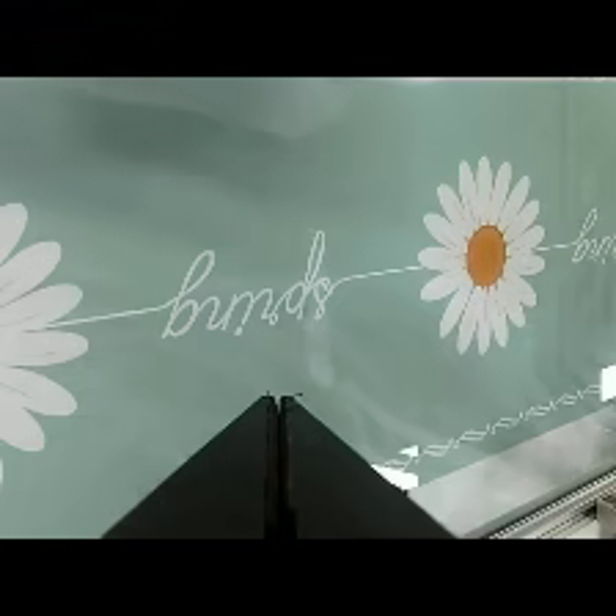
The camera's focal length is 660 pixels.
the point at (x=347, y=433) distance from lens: 36cm
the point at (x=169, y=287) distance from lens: 29cm
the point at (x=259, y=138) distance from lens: 31cm
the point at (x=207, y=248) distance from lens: 30cm
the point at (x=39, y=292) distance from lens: 26cm
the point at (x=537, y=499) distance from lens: 48cm
